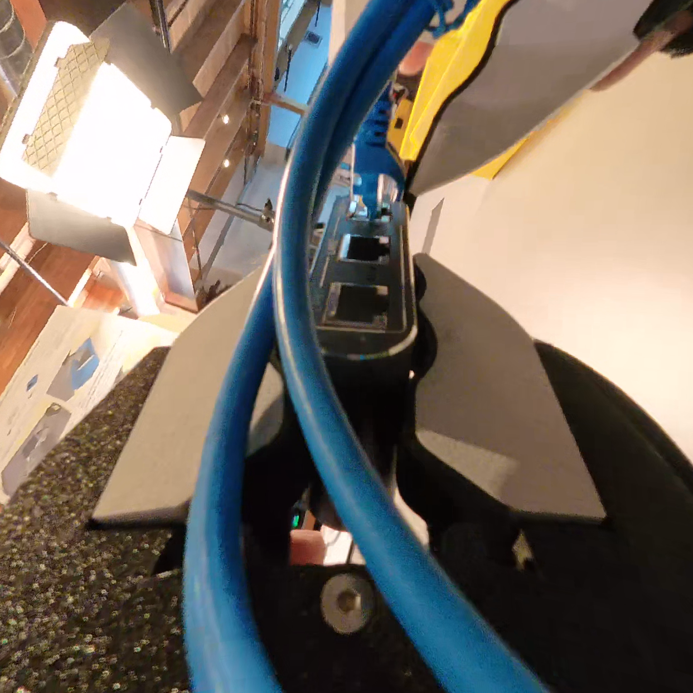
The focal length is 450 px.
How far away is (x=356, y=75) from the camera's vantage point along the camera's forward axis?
0.267ft

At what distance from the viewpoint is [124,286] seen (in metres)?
4.769

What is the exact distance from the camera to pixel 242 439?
0.230 feet

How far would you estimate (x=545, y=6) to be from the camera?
83 mm

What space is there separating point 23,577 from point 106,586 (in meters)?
0.011

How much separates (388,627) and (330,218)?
88mm

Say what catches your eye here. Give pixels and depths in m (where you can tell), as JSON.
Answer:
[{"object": "blue cord", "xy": [296, 341]}, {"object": "black switch", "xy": [360, 335], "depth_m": 0.082}, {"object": "speckled board", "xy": [36, 630], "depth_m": 0.055}, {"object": "blue ethernet plug", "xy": [372, 167], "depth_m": 0.109}, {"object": "bright studio lamp", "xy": [88, 132]}]

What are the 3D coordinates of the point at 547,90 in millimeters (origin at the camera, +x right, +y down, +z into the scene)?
(43, -55, 89)

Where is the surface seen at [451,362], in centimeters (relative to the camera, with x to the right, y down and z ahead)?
(2.1, 0.2, 8.9)

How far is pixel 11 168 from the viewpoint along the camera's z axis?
525 millimetres

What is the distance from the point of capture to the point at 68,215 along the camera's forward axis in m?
0.611

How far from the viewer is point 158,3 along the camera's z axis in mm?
3587

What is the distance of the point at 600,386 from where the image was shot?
0.093 metres
